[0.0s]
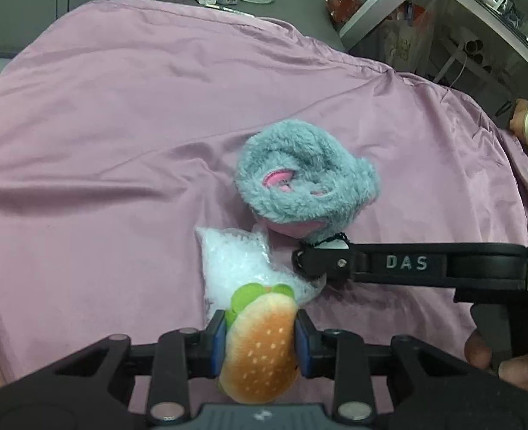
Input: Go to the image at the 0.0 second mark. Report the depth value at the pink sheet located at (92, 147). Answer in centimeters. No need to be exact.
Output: 24
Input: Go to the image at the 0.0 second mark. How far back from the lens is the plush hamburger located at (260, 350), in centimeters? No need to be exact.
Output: 13
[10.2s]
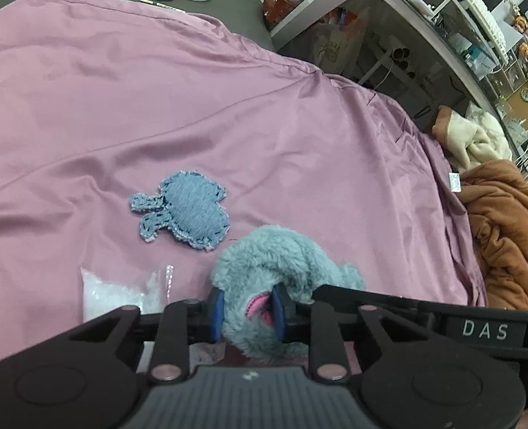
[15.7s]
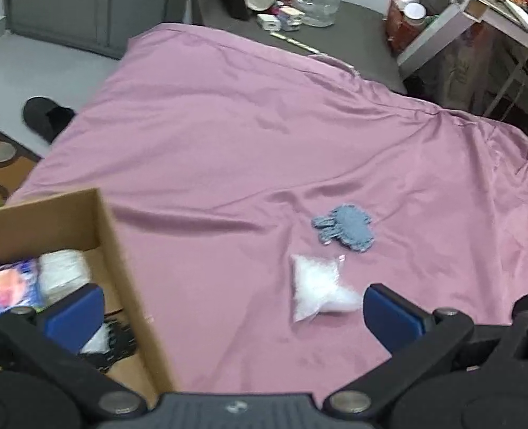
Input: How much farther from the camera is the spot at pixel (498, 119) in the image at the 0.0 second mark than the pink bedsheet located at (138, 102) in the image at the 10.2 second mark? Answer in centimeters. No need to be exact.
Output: 59
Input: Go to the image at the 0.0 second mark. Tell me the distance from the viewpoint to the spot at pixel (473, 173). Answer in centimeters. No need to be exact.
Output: 41
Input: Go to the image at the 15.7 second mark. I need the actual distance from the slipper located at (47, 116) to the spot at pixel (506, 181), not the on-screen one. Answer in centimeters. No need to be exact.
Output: 110
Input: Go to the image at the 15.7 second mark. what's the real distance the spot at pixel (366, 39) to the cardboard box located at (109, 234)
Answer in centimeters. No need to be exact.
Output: 81
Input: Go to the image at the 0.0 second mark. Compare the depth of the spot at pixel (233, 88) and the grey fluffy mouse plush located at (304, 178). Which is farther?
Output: spot at pixel (233, 88)
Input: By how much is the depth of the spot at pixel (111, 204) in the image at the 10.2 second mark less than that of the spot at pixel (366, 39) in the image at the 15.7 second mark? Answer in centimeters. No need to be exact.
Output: 70
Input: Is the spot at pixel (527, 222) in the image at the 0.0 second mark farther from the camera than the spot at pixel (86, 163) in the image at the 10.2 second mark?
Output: Yes
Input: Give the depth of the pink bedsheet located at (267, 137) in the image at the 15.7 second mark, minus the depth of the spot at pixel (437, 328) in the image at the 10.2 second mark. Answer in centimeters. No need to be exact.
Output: 42
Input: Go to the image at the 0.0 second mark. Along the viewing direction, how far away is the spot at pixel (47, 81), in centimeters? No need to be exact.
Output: 26
